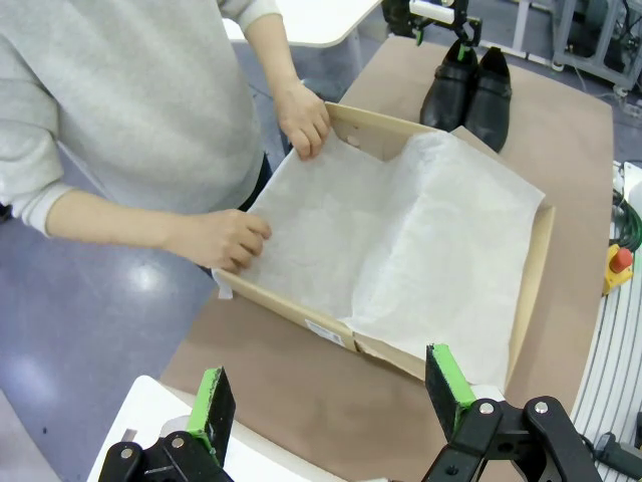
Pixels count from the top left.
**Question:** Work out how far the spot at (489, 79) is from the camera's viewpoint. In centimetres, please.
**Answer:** 58 cm

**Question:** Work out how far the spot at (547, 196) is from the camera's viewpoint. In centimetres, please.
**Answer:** 56 cm

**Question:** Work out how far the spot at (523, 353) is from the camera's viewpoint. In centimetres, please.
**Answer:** 46 cm

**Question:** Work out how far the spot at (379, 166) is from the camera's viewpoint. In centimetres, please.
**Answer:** 65 cm

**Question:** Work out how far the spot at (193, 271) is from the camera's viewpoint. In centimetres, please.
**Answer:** 176 cm

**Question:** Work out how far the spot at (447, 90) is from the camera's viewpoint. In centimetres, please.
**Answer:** 62 cm

